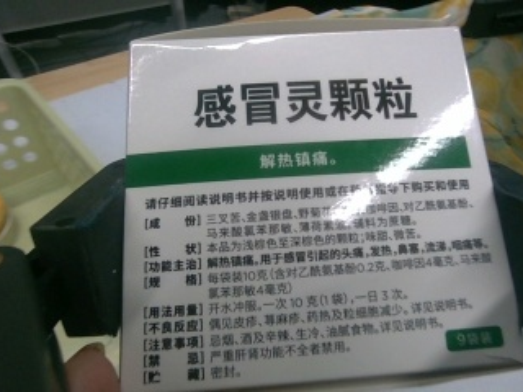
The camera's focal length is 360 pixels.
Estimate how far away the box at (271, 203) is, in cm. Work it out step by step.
Real size ≈ 8.0 cm
Edge pixels: (125, 215), (490, 187)
Size in the image = √((490 - 125)² + (215 - 187)²) = 366 px
Distance = focal length × real size / size in the image = 360 × 8.0 / 366 = 7.9 cm
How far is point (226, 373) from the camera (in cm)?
6.8
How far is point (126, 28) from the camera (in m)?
1.690
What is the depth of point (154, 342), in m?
0.069
